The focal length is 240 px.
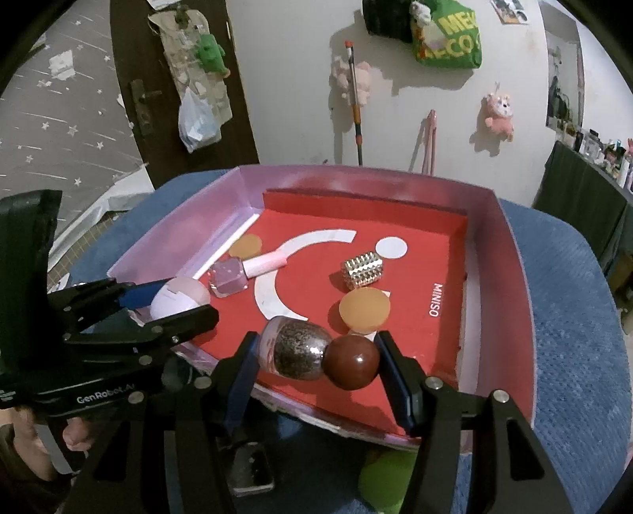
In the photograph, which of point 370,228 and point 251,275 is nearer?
point 251,275

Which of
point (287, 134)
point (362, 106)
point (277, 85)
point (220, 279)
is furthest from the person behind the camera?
point (287, 134)

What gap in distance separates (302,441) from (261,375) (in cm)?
5.6

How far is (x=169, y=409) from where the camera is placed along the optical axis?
6.1cm

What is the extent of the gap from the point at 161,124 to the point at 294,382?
3.585 ft

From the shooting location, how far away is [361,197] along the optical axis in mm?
259

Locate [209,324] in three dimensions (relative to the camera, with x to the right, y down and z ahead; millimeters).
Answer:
(-72, 33, 147)

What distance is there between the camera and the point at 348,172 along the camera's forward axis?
246 millimetres

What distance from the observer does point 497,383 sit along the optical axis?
0.10m

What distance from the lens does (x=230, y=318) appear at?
20.3 centimetres

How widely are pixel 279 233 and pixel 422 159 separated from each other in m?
1.21

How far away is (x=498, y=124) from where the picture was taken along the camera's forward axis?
751 mm

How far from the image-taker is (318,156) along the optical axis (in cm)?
135.0

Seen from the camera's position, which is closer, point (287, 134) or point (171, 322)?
point (171, 322)

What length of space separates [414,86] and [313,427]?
53.40 inches

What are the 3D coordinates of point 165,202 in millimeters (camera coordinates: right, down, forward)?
(-338, -162, 450)

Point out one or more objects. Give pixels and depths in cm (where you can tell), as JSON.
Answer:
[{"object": "small dark square-sided bottle", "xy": [251, 470], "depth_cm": 10.1}, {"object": "gold cylinder", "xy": [363, 269], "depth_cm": 19.7}, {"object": "nail polish bottle", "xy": [230, 279], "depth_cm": 21.4}, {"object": "earbud case", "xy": [179, 301], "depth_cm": 14.6}, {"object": "glittery bottle", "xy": [298, 348], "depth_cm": 10.5}, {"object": "worktop", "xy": [573, 317]}]

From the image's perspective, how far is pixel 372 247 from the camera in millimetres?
244
